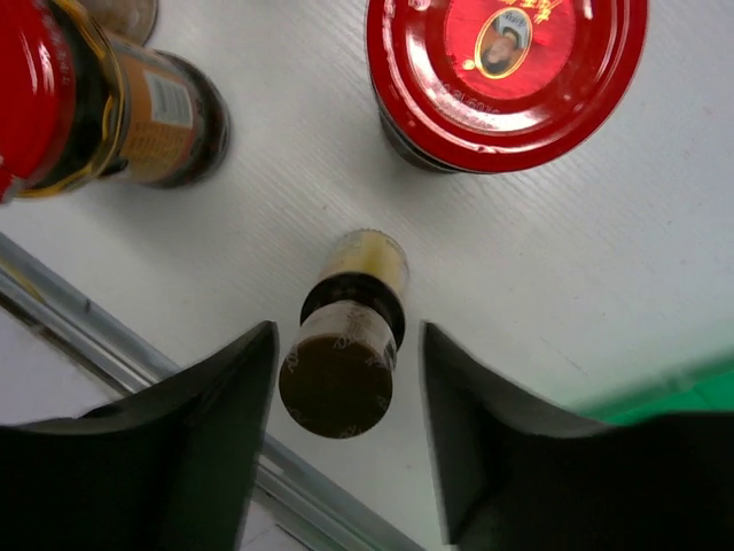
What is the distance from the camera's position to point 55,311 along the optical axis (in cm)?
27.4

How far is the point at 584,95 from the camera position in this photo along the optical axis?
0.10 meters

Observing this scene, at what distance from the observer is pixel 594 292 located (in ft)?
0.82

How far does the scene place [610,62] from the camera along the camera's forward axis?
0.339 ft

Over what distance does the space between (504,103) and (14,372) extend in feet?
1.05

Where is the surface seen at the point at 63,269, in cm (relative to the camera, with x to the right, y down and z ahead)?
(-18.2, -0.8, 26.6)

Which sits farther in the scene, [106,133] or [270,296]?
[270,296]

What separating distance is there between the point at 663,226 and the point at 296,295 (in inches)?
8.10

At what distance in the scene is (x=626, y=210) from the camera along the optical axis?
9.42 inches

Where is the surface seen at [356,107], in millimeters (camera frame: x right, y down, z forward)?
(-6, -92, 235)

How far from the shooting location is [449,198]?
243 mm

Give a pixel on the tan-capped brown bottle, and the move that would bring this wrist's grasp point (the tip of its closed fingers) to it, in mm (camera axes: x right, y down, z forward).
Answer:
[338,356], offset (0, 1, -43)

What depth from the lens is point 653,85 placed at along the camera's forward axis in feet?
0.73

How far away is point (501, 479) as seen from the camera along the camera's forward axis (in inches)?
2.45

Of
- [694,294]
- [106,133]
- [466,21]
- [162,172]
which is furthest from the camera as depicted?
[694,294]

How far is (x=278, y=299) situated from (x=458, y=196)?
117 millimetres

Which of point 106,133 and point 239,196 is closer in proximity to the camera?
point 106,133

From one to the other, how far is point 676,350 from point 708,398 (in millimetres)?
35
